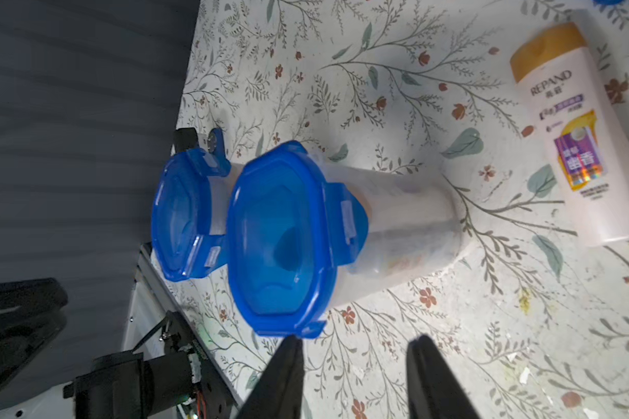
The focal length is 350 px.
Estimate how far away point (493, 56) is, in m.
0.259
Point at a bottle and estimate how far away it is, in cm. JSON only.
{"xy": [612, 205], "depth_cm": 18.3}
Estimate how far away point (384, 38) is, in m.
0.331
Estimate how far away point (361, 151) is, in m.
0.337
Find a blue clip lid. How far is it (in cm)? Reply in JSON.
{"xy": [298, 220], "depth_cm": 15.8}
